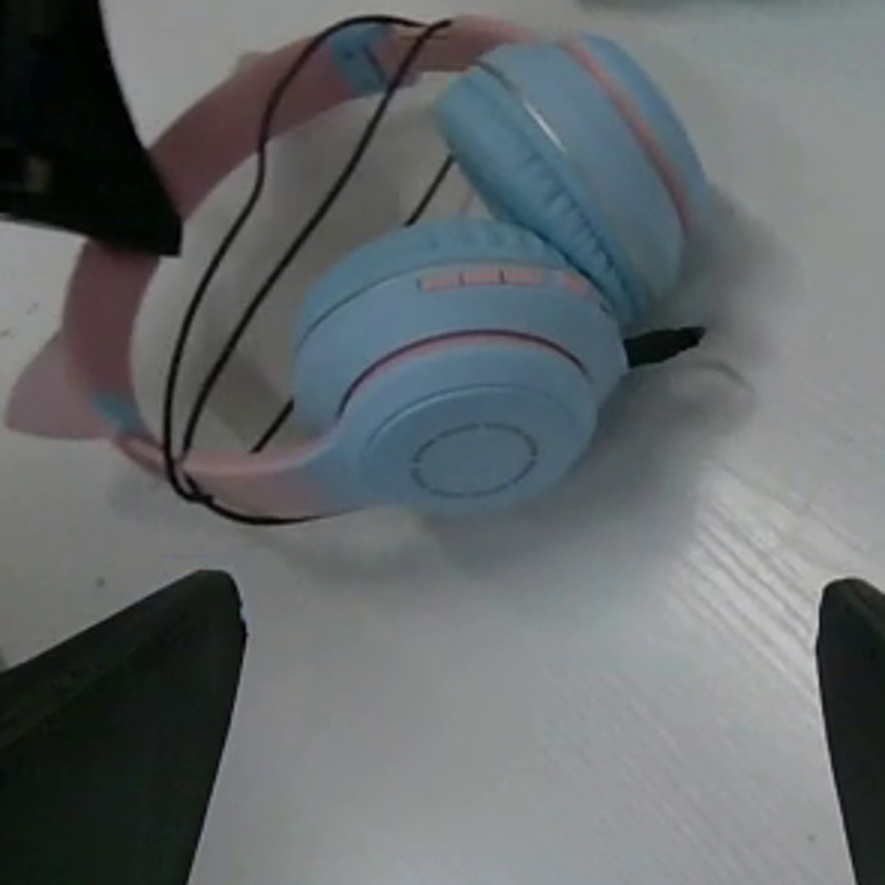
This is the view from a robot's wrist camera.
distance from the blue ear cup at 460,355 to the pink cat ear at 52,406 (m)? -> 0.168 m
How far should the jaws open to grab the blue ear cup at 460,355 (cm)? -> 8.6 cm
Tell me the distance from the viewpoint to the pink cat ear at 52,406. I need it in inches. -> 14.9 in
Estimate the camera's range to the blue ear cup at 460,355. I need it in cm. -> 28.8 cm
